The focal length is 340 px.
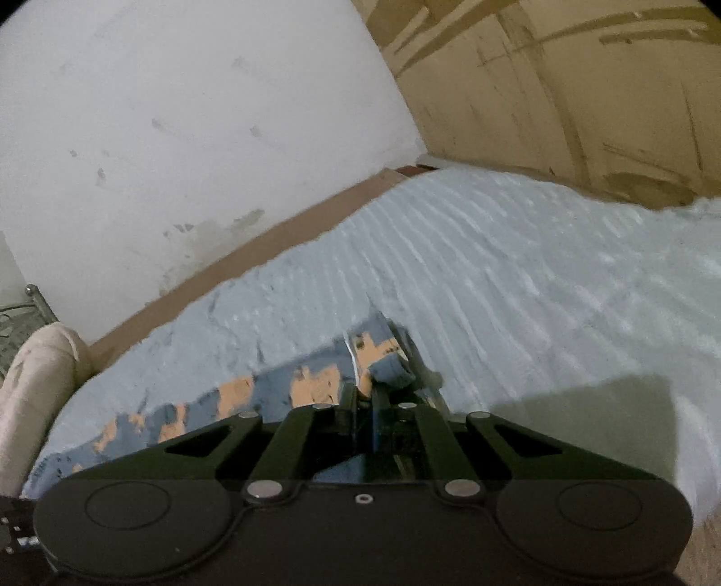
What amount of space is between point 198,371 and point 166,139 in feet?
4.40

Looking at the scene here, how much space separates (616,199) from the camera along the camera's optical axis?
0.40 m

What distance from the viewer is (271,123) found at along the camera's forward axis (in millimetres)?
1230

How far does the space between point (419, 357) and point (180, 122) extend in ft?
5.00

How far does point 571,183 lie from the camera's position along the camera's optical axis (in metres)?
0.50

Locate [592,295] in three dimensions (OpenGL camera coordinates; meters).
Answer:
(0.143, 0.009, -0.175)

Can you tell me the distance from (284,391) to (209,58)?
5.027 feet

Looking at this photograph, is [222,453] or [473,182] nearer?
[222,453]

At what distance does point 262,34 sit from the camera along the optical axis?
1.03m

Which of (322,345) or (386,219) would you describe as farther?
(386,219)

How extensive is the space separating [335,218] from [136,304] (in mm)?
1290

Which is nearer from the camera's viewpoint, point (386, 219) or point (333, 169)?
point (386, 219)

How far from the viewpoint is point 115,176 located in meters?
1.21

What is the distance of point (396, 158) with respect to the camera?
1.35 m

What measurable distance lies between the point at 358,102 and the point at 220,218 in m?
0.79

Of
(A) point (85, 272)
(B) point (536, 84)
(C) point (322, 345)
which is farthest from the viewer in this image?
(A) point (85, 272)

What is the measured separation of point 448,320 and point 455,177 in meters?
0.34

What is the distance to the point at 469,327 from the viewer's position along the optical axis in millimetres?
227

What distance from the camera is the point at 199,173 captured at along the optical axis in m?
1.28

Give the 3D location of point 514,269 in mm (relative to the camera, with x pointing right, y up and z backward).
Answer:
(120, 31, -249)

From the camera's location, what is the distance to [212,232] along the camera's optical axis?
1.41 meters

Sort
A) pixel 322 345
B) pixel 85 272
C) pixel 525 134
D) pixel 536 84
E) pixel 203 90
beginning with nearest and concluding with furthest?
1. pixel 322 345
2. pixel 536 84
3. pixel 525 134
4. pixel 203 90
5. pixel 85 272

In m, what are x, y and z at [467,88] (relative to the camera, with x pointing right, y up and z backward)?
(0.257, 0.550, -0.680)
